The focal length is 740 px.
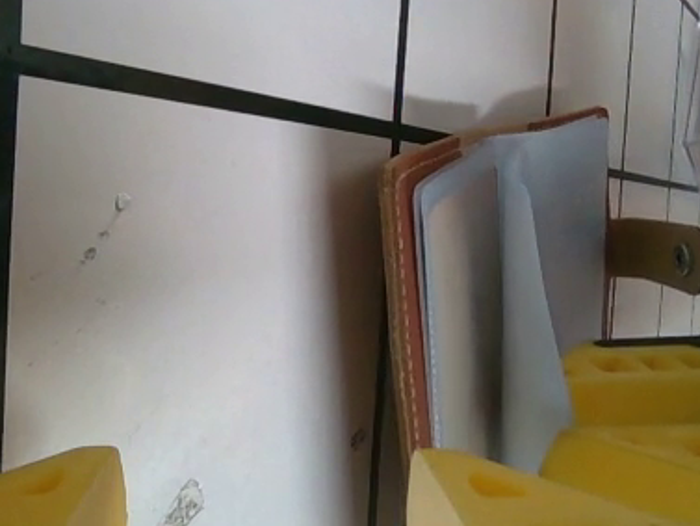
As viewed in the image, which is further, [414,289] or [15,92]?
[414,289]

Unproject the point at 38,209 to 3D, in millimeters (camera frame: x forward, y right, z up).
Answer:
(94, -42, 7)

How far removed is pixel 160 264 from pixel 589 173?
179 mm

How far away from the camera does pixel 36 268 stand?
94 mm

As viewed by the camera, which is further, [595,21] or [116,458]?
[595,21]

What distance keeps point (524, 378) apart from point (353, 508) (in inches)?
2.05

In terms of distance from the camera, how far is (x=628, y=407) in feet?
0.638

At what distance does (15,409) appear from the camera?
94mm

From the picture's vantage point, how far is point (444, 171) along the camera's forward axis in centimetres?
15.6

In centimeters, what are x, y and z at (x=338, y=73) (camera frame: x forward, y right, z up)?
(14.9, -0.2, 3.9)

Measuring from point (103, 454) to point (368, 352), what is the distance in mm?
90

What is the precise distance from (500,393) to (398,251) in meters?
0.065

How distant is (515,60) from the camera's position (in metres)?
0.225

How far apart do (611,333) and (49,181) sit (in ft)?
0.967

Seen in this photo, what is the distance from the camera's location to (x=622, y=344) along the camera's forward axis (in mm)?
219

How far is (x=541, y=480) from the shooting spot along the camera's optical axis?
85 mm

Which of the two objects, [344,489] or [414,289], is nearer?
[414,289]

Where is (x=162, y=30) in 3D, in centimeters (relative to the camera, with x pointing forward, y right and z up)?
(10.8, -2.9, 3.6)

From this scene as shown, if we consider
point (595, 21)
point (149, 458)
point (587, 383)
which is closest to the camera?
point (149, 458)

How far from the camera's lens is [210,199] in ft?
0.398

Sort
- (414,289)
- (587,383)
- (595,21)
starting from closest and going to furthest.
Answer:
(414,289) → (587,383) → (595,21)

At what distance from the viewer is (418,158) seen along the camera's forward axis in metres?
0.150

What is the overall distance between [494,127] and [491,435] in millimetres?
86
